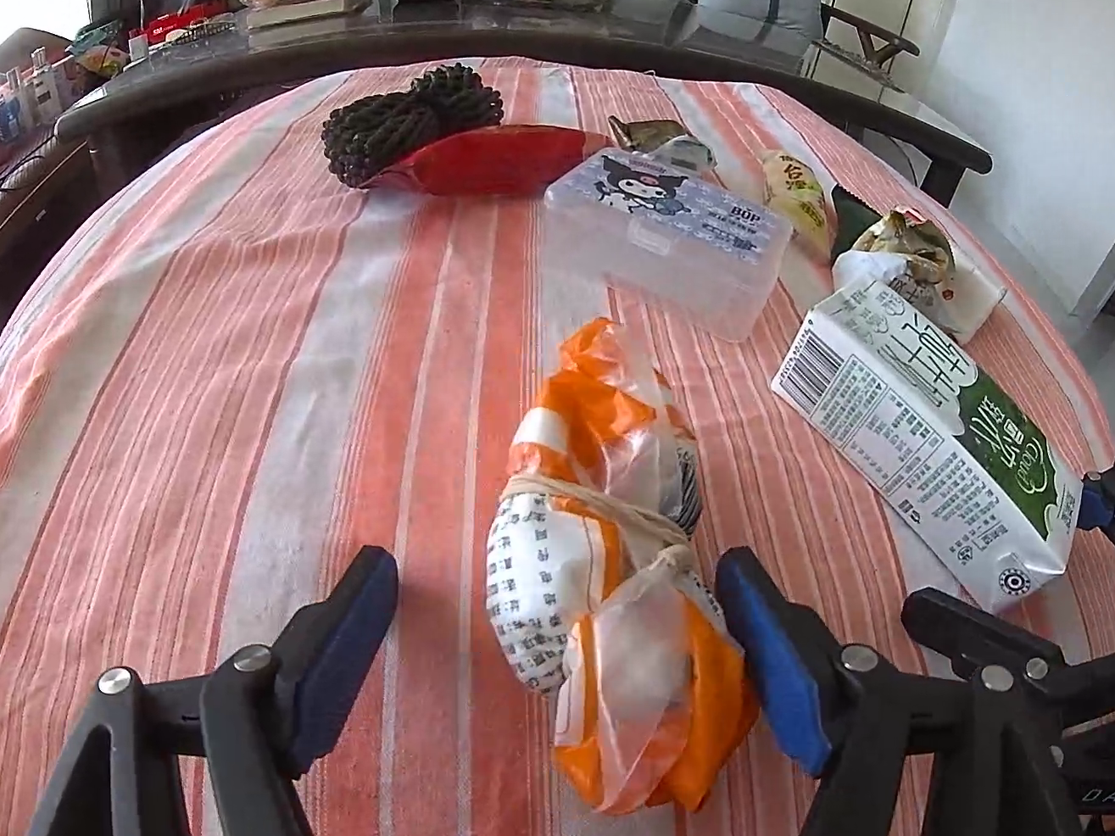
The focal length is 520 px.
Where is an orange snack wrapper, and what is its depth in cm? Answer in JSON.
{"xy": [603, 615], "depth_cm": 8.3}
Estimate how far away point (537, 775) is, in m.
0.093
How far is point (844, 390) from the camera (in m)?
0.145
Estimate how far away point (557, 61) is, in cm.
43.2
